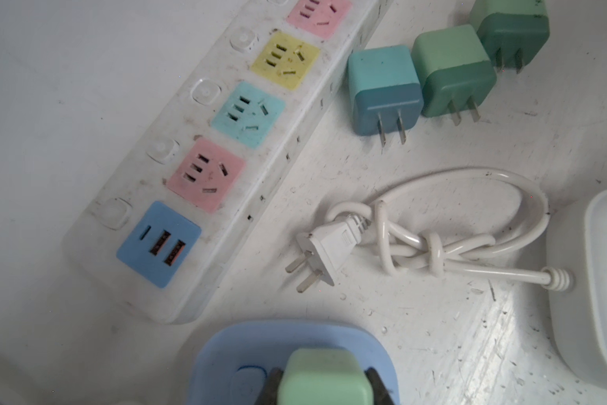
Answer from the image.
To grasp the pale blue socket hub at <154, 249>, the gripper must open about 3 centimetres.
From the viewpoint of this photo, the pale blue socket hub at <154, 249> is 14 centimetres away.
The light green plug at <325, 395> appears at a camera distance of 7 centimetres.
